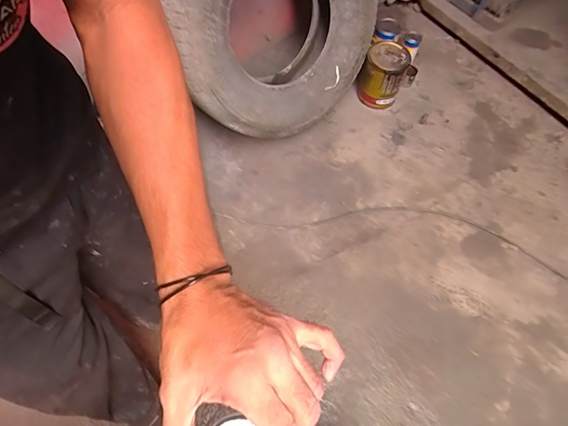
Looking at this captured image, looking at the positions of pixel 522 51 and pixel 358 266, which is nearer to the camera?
pixel 358 266

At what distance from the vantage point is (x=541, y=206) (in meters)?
1.34

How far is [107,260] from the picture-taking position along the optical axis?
2.357 ft

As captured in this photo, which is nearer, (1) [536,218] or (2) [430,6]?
(1) [536,218]

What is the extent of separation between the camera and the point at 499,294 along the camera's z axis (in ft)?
3.88

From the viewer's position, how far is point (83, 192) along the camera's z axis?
1.669 feet

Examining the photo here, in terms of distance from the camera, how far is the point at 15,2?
233mm

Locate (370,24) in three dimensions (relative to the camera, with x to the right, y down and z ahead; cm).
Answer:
(31.7, -68.6, 132.9)

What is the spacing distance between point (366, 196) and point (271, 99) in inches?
19.52

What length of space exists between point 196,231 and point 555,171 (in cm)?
160.5

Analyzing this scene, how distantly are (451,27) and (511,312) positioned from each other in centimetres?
128.0

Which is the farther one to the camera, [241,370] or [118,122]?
[118,122]

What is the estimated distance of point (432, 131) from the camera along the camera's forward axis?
148.6cm

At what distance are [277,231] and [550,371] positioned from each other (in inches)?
37.33

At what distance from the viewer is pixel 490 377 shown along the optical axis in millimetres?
1078

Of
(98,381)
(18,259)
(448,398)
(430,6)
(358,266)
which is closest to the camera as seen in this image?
(18,259)

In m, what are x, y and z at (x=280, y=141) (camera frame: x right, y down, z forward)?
(-0.014, -0.294, 1.508)

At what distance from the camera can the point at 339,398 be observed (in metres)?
1.07

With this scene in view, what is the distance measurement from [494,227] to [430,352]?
0.52 m

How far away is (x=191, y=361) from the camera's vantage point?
0.26 m

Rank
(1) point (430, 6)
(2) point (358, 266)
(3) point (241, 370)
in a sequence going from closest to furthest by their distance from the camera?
(3) point (241, 370) < (2) point (358, 266) < (1) point (430, 6)

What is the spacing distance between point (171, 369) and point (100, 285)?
0.61 metres

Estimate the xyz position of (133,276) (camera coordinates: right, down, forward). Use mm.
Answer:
(-340, 144, 841)
